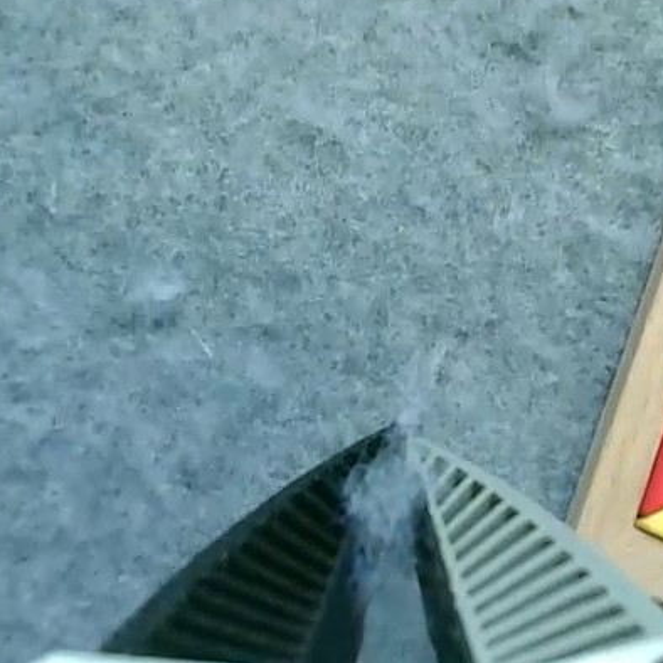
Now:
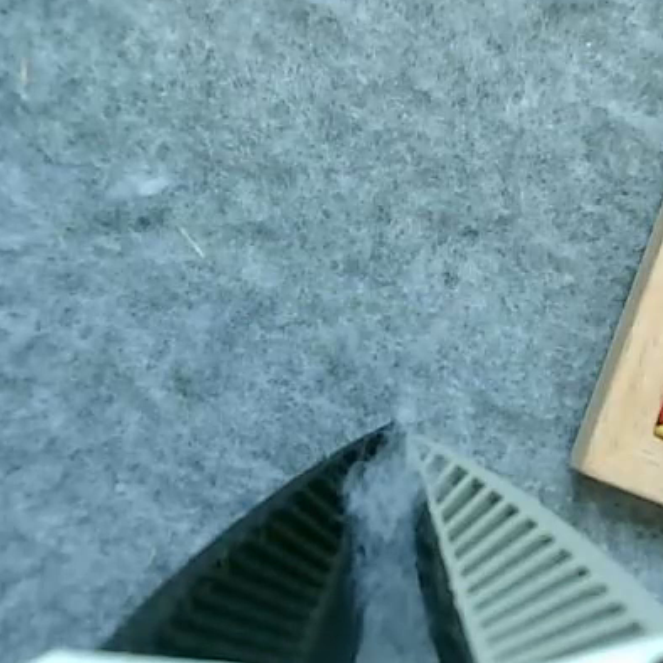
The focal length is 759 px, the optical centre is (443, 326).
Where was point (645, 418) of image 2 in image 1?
[626, 511]
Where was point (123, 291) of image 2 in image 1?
[135, 389]
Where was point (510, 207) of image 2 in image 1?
[498, 312]
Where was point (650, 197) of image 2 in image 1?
[627, 303]
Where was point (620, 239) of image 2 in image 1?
[599, 342]
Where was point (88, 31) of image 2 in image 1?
[114, 151]
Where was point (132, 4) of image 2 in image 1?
[155, 128]
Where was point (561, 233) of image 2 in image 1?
[545, 335]
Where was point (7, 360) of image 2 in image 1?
[22, 454]
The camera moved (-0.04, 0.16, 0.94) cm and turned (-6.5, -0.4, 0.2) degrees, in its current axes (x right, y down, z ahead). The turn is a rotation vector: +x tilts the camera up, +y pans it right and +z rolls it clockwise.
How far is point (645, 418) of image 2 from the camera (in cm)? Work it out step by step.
In image 1: (626, 511)
Lens distortion: small
Without the rotation = (626, 511) rotated by (6.5, 0.4, -0.2) degrees = (628, 421)
Parallax in x = 628 - 645 = -17 px
Pixels from centre = 628 - 443 = 185 px
Depth = (focal length · move right - pixels from centre · move ahead) / parallax = (759 · (-0.04) - 185 · 0.94) / (-17) = (-30.36 - 173.9) / (-17) = -204.26 / (-17) = 12.0 cm
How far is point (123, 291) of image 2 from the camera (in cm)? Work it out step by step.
In image 1: (135, 389)
Lens distortion: small
Without the rotation = (135, 389) rotated by (6.5, 0.4, -0.2) degrees = (142, 304)
Parallax in x = 142 - 123 = 19 px
Pixels from centre = 142 - 443 = -301 px
Depth = (focal length · move right - pixels from centre · move ahead) / parallax = (759 · (-0.04) - (-301) · 0.94) / 19 = (-30.36 - (-282.94)) / 19 = 252.58 / 19 = 13.3 cm
